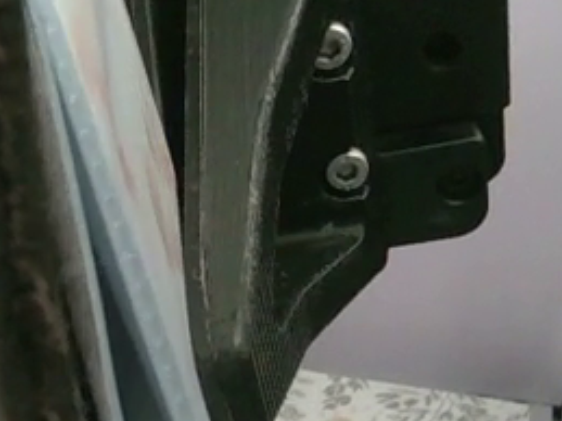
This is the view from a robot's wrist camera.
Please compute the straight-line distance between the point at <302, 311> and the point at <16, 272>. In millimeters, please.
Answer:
82 millimeters
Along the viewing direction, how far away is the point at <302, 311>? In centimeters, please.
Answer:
13.3 centimeters
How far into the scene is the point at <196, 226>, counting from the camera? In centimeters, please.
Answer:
10.9 centimeters
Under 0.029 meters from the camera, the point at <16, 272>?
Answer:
no
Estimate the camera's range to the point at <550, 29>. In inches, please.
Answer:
31.3 inches
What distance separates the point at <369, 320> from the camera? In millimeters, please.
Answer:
903 millimeters
